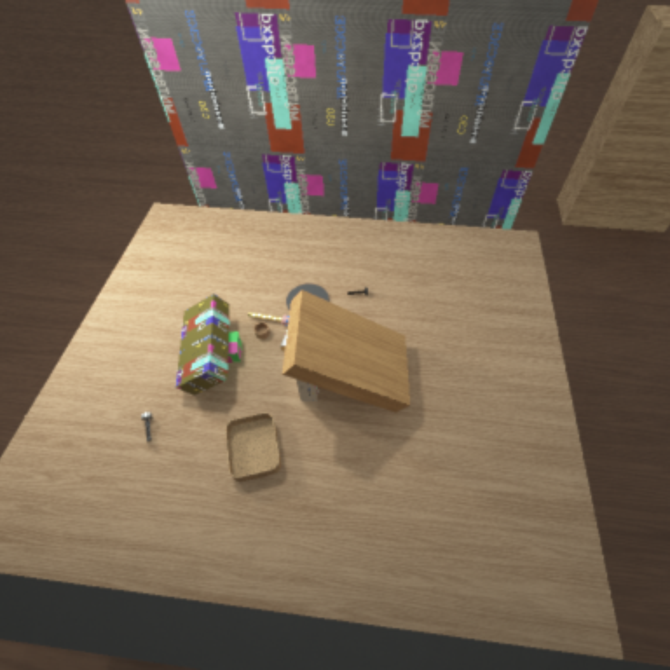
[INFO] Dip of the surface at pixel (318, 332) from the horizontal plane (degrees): 35
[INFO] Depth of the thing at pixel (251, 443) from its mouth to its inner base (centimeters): 2.2
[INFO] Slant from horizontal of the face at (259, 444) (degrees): 0
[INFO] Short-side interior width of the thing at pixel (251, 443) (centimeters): 7.9
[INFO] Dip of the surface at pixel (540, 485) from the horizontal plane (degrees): 0
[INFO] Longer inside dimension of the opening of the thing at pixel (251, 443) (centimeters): 10.0
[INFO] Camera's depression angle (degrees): 55
